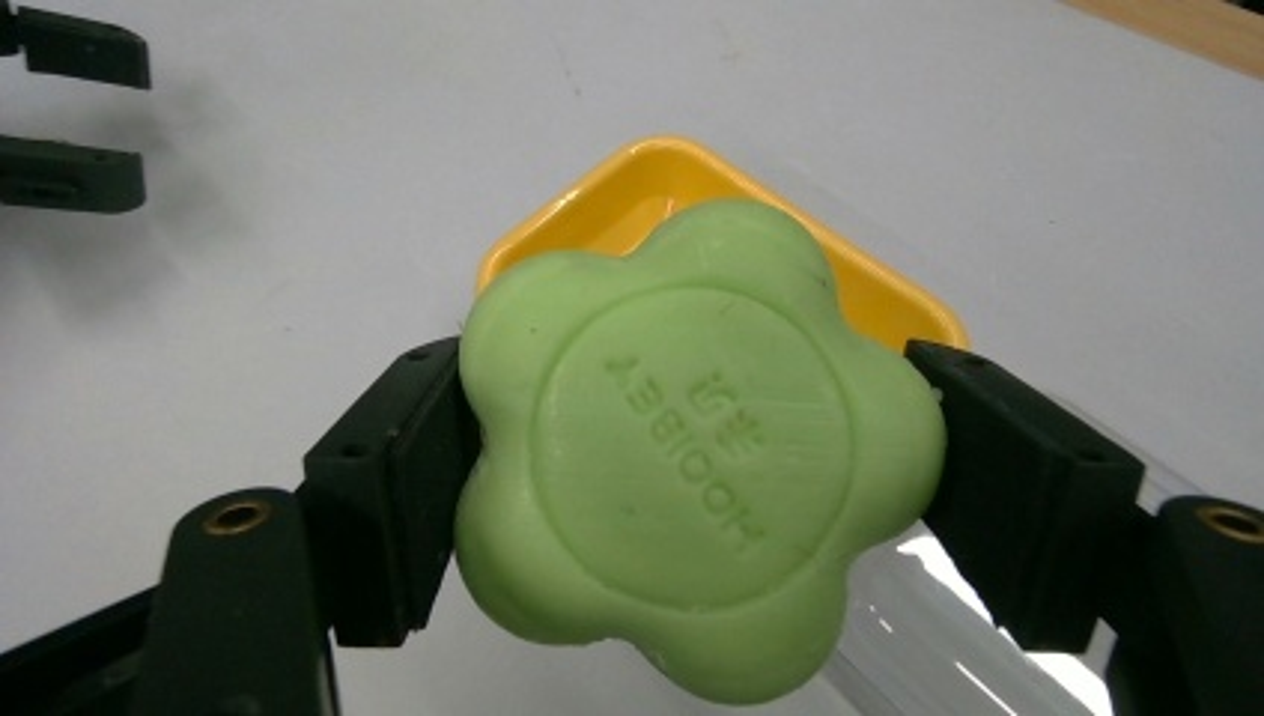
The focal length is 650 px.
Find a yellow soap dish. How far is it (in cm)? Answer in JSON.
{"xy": [666, 171], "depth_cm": 22.2}
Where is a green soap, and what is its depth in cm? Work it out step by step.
Position in the image: (713, 434)
Edges: (464, 361), (919, 513)
Apparent span = √((919 − 464)² + (513 − 361)²) = 480 px
Real span ≈ 5.6 cm
Depth = focal length × real span ÷ apparent span = 650 × 5.6 ÷ 480 = 7.6 cm
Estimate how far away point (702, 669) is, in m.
0.07
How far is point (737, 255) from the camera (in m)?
0.07
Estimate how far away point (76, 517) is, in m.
0.20
